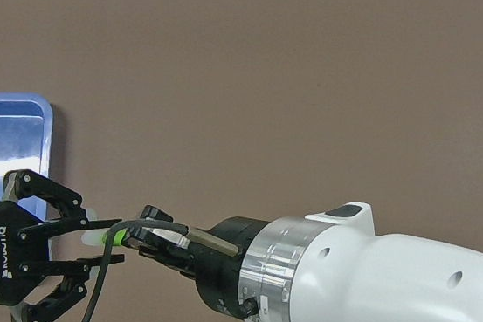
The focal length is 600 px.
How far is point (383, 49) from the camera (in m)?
0.92
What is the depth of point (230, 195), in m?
0.88
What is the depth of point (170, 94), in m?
0.90
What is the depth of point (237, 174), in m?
0.89
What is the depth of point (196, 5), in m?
0.93
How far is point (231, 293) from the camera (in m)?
0.42
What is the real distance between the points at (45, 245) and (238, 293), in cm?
19.5
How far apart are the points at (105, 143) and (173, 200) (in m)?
0.13
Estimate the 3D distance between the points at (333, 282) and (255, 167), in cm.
55.0
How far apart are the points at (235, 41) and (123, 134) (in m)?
0.22
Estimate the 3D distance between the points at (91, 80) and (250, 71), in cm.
23.8
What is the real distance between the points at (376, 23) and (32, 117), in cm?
53.3
